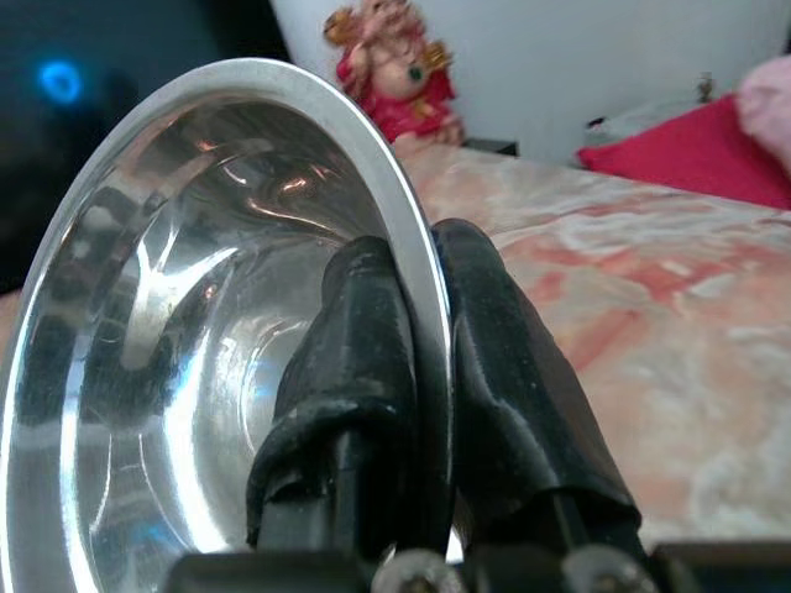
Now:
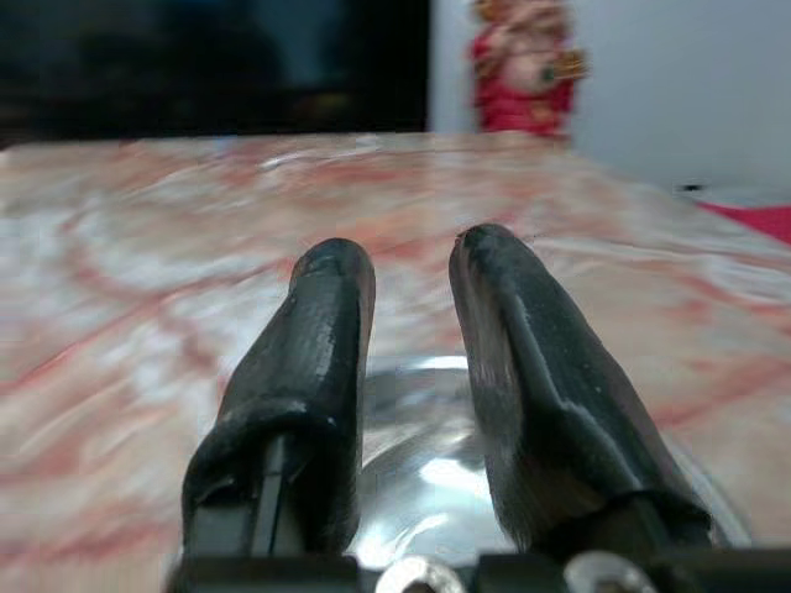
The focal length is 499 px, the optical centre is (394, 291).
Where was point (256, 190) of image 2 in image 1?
hidden
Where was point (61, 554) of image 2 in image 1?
out of view
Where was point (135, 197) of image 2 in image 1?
hidden
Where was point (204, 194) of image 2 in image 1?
hidden
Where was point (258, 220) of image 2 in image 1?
hidden
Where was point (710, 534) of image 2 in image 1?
on the gripper
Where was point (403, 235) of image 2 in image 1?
hidden
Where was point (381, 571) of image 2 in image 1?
on the gripper
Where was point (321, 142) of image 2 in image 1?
hidden
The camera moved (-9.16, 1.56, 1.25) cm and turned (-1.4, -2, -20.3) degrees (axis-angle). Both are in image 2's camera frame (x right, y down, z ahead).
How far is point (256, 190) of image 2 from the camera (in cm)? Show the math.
Match in image 1: hidden, so can't triangulate
Estimated depth ≈ 58.9 cm
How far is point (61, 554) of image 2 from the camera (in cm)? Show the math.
Match in image 1: out of view, so can't triangulate
Estimated depth ≈ 18.6 cm
